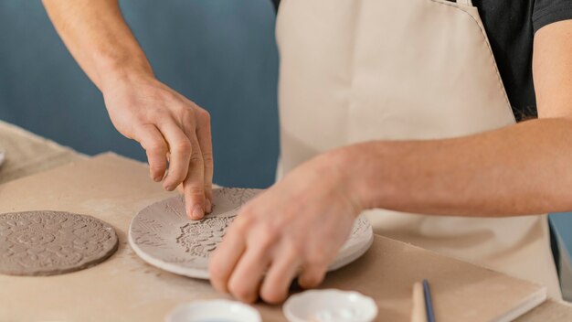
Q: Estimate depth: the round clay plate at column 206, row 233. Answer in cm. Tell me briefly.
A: Around 130 centimetres.
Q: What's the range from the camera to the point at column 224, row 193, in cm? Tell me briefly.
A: I'd say 141 centimetres.
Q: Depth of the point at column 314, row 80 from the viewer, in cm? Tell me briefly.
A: 160 centimetres from the camera.
